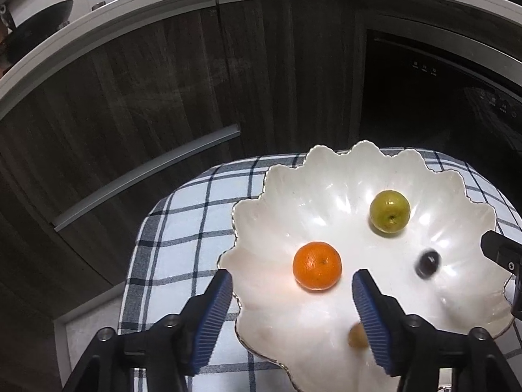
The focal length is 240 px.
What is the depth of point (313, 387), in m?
0.128
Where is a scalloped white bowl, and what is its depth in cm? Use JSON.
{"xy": [298, 329], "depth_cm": 19.7}
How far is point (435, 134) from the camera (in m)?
0.526
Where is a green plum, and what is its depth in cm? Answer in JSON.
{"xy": [390, 209], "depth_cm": 24.2}
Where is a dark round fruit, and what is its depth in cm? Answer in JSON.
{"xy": [427, 264], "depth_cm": 21.2}
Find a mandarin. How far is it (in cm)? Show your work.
Location: (317, 268)
Edges: (292, 266), (341, 266)
Size in the image = 341 - 292 = 49 px
Real size ≈ 4.5 cm
Distance = focal length * real size / size in the image = 240 * 4.5 / 49 = 22.0 cm
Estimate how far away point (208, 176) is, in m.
0.361
